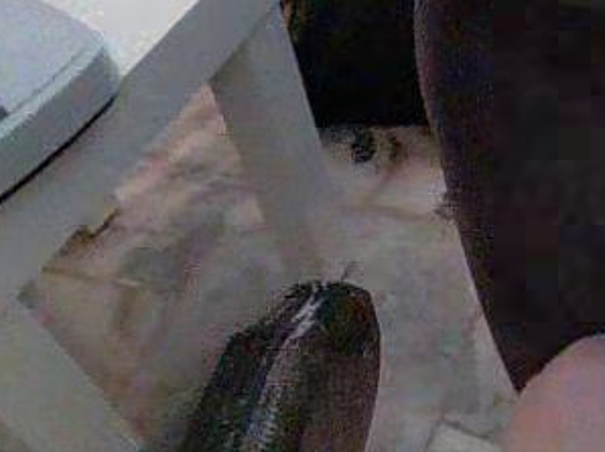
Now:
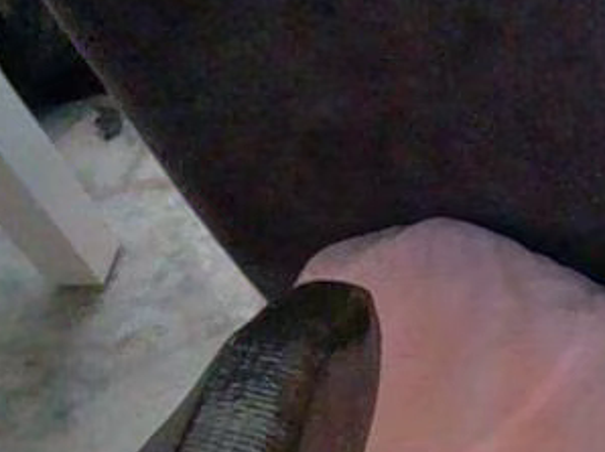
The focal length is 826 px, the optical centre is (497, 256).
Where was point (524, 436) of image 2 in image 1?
out of view
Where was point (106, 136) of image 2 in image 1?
[357, 160]
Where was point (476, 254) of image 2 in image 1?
out of view
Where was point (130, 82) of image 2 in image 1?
[466, 172]
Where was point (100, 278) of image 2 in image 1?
hidden
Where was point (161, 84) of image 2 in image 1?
[491, 177]
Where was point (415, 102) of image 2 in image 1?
out of view
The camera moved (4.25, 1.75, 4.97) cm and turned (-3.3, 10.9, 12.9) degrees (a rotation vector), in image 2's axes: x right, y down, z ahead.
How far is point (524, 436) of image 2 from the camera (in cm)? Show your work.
Same point in image 1: out of view, so can't triangulate
Depth ~ 30.9 cm
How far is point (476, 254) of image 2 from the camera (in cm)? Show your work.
Same point in image 1: out of view, so can't triangulate
Depth ~ 33.0 cm
